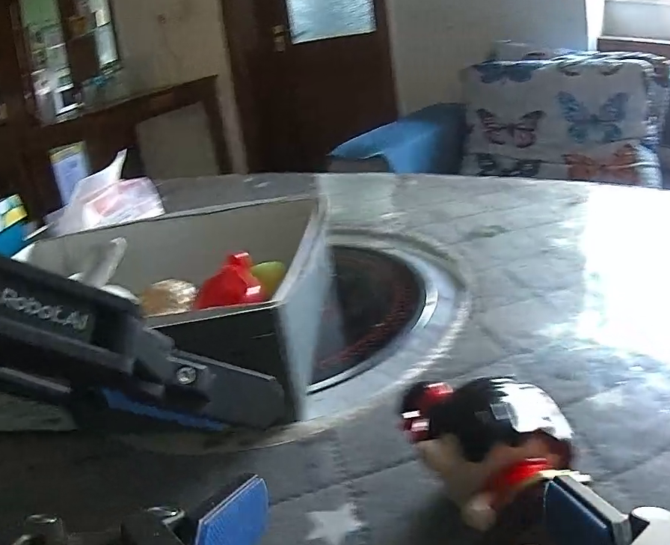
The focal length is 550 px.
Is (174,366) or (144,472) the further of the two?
(144,472)

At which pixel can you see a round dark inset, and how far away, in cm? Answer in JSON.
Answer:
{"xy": [375, 309], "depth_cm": 39.1}

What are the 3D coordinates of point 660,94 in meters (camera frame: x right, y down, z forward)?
(0.955, -0.574, 1.417)

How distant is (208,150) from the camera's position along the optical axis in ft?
9.22

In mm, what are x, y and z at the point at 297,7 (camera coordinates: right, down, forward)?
(-220, -1341, 2592)

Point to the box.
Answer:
[297,317]

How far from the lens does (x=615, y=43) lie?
6.183ft

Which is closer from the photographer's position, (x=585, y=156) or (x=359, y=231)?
(x=359, y=231)

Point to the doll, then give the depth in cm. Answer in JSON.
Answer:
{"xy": [487, 429], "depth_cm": 17.4}

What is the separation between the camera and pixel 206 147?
2.81 m

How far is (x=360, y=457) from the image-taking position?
0.840ft

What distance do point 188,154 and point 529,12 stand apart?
1.86 meters

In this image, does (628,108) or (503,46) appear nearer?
(628,108)

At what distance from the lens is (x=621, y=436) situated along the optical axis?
9.19 inches

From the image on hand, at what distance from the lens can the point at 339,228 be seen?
0.54m

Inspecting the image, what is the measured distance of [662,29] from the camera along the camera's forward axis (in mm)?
1950

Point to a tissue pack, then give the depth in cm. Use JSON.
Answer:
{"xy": [105, 198], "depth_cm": 62.1}

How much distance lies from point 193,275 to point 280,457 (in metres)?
0.24

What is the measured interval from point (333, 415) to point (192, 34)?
107.87 inches

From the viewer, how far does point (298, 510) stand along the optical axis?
0.23m

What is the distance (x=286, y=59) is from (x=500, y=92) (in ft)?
4.39
